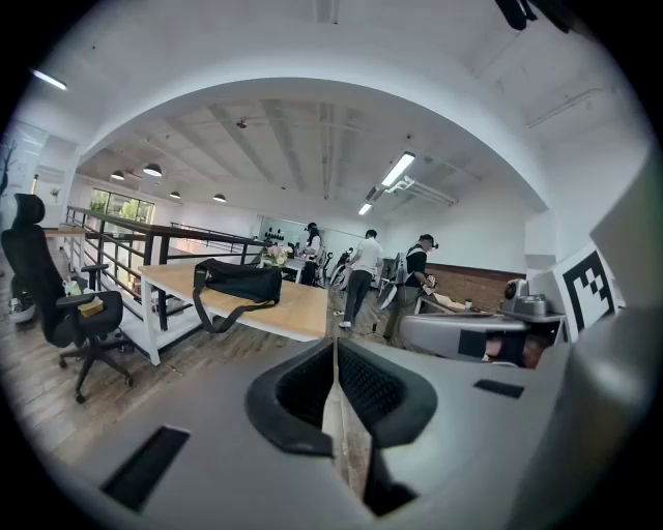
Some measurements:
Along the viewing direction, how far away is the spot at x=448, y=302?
About 77.3 in.

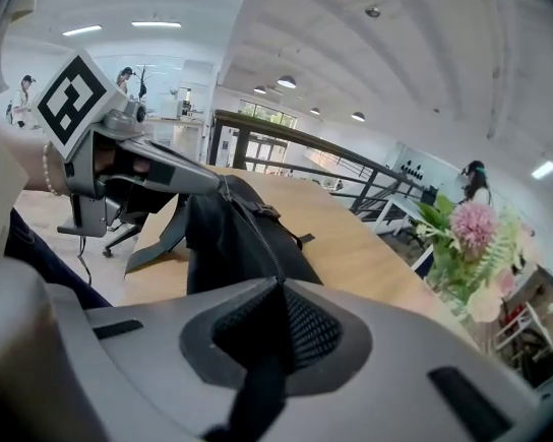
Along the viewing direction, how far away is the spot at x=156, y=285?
About 8.5 in.

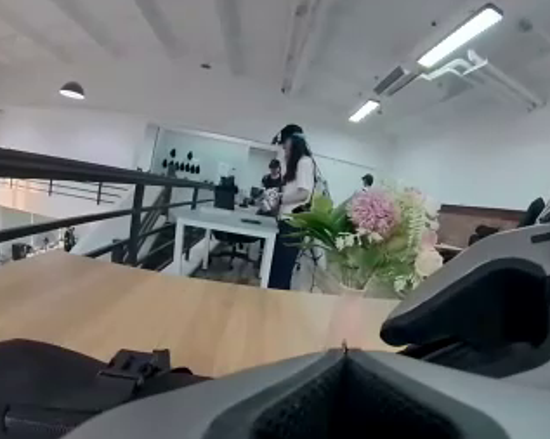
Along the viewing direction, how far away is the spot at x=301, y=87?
About 204.2 in.

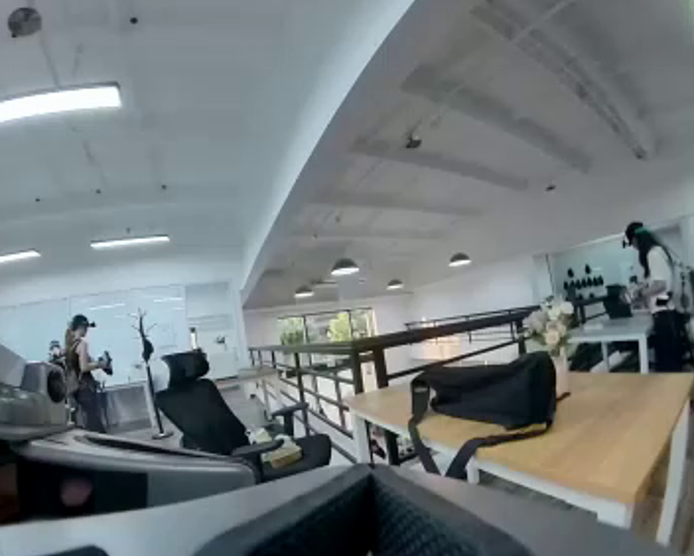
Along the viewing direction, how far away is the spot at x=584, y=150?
About 164.0 in.

